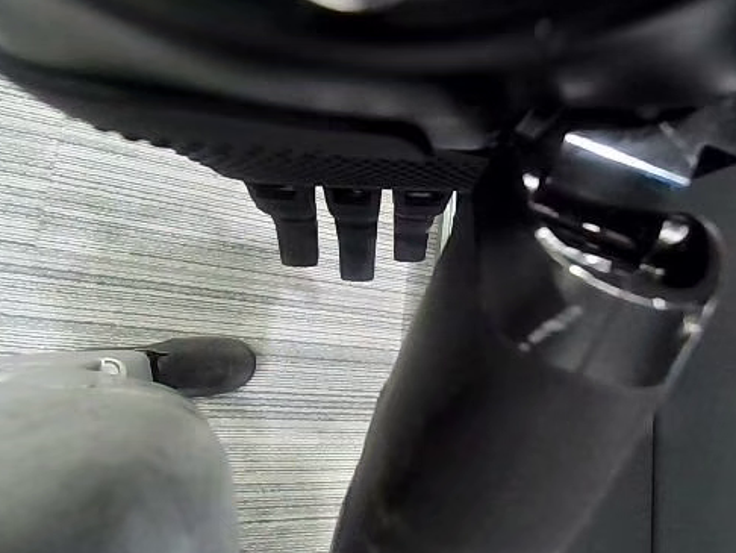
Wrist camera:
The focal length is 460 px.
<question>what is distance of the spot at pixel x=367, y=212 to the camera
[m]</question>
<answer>approximately 0.126 metres</answer>
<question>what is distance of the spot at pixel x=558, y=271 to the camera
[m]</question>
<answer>approximately 0.067 metres</answer>
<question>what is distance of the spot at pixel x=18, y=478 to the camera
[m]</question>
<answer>approximately 0.123 metres</answer>
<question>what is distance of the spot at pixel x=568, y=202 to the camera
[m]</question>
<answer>approximately 0.069 metres</answer>
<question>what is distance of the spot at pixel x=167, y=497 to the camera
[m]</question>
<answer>approximately 0.159 metres</answer>
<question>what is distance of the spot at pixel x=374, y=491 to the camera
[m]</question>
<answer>approximately 0.108 metres</answer>
